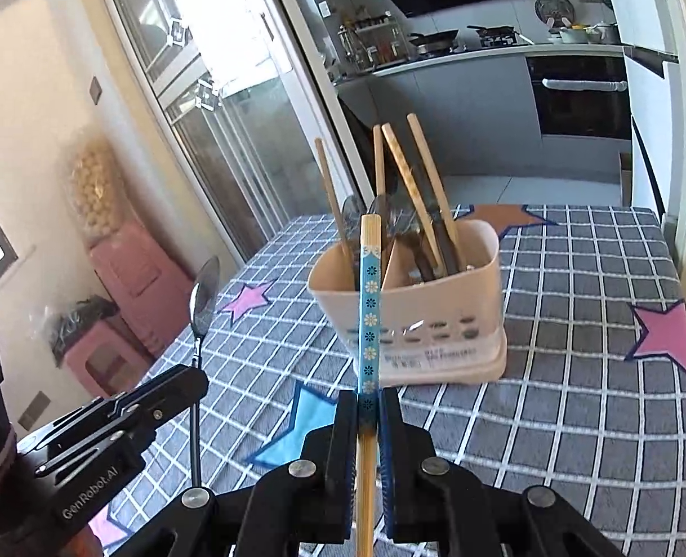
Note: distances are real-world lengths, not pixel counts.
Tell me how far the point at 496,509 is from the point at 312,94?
70.0 cm

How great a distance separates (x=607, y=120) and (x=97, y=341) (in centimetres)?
267.2

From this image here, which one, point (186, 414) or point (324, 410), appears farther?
point (186, 414)

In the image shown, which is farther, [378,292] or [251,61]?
[251,61]

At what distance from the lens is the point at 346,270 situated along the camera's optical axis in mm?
328

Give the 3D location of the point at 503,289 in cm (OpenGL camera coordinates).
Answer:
(19.2, -1.1, -38.4)

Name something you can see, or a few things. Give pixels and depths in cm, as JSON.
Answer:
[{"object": "chopstick", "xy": [368, 288], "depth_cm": 12.7}, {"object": "holder", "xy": [419, 317], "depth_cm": 26.7}]

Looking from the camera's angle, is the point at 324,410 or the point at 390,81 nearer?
the point at 324,410

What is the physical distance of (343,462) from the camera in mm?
78

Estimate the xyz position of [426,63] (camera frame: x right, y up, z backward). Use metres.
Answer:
(0.454, 1.262, -1.696)

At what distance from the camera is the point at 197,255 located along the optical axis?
1.378m

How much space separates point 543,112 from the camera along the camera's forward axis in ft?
4.826

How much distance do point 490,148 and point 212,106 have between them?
1599 millimetres

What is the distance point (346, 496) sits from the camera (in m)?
0.069

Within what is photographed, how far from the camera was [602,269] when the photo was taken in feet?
1.117

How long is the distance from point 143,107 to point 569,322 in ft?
4.356

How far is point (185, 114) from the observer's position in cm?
91.6

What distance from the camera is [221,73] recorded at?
715 mm
